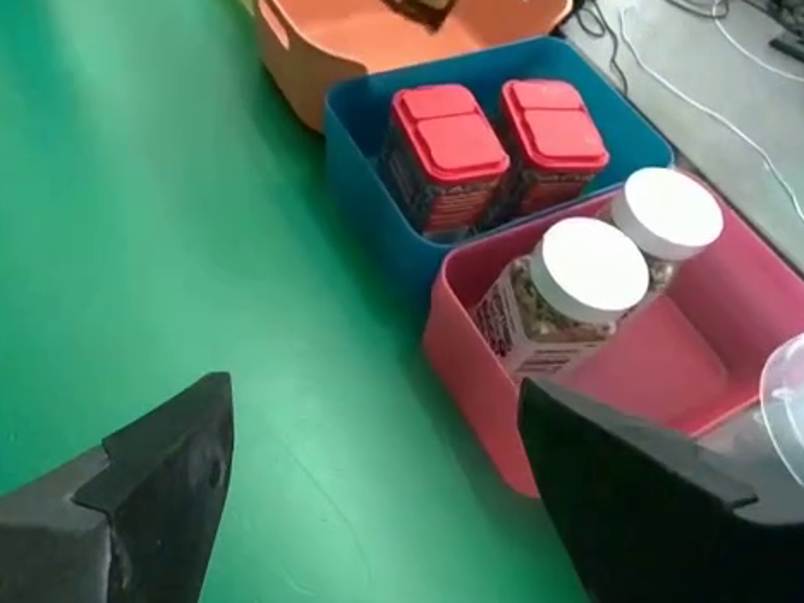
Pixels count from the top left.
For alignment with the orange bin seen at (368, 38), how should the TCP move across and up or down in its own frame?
Right by 2.1 cm, up by 9.8 cm.
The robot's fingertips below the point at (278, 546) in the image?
No.
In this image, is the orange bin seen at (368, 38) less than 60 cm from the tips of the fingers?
Yes.
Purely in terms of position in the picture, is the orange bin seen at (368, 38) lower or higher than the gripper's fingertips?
Higher.
